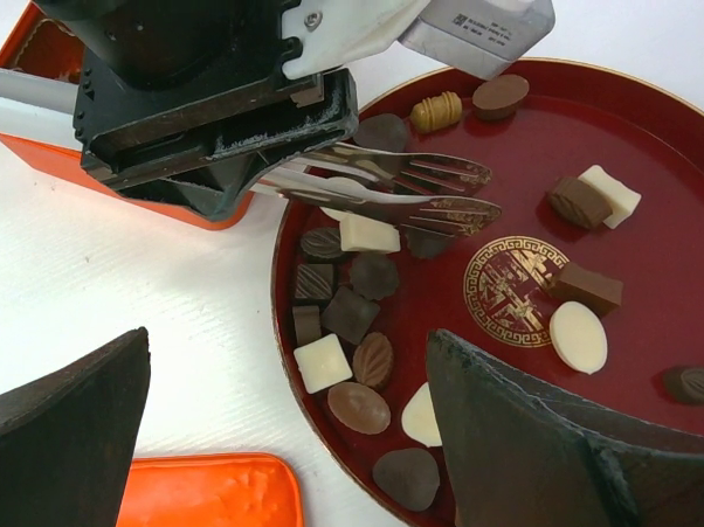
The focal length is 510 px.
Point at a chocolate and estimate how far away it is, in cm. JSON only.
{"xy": [360, 409], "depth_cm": 28.0}
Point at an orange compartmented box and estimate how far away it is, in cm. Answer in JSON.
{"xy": [43, 51], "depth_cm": 35.6}
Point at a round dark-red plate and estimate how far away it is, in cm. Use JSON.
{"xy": [695, 254], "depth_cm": 30.2}
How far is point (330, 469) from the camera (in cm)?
29.2
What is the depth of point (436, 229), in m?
0.29
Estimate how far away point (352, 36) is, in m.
0.14
